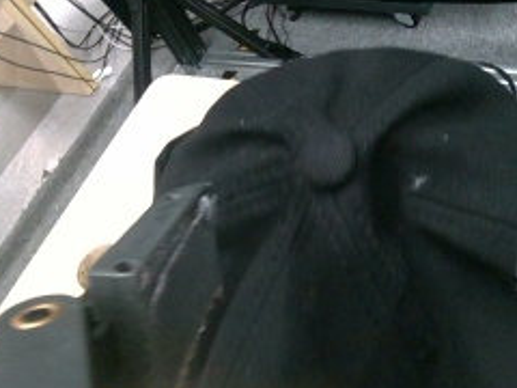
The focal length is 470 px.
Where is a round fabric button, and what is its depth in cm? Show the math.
Location: (328, 149)
Edge pixels: (300, 156), (354, 156)
Apparent size = 354 - 300 = 54 px
True size ≈ 1.6 cm
Depth = focal length · true size / apparent size = 470 · 1.6 / 54 = 13.9 cm
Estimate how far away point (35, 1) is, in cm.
140.4
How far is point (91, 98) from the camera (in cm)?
160.1
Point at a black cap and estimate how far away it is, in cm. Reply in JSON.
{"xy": [369, 151], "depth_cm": 13.7}
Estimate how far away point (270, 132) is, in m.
0.145
